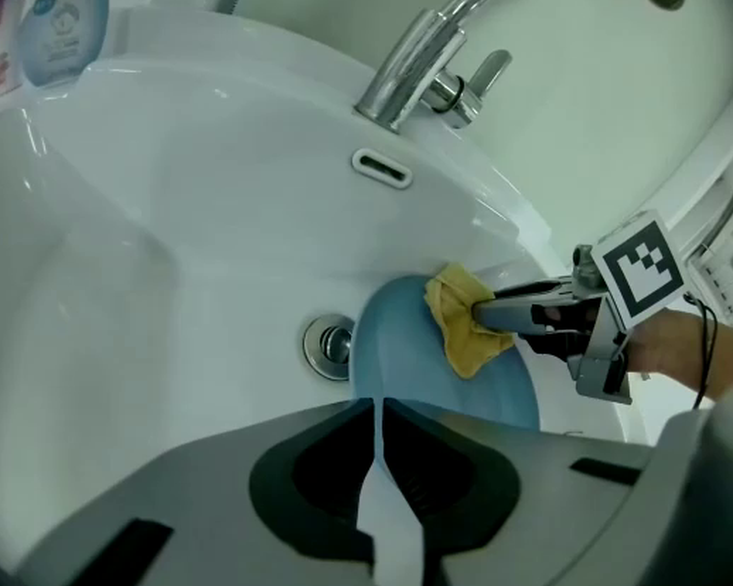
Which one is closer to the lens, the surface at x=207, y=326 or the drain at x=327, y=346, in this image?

the surface at x=207, y=326

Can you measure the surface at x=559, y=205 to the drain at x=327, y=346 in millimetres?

706 mm

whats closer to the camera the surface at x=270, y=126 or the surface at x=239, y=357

the surface at x=270, y=126

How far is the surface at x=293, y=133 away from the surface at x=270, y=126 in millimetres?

15 mm

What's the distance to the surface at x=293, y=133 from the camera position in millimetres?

119 mm

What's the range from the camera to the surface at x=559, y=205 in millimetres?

454 mm

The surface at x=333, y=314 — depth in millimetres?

199 mm

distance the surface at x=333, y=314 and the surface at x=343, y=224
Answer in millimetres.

83 mm

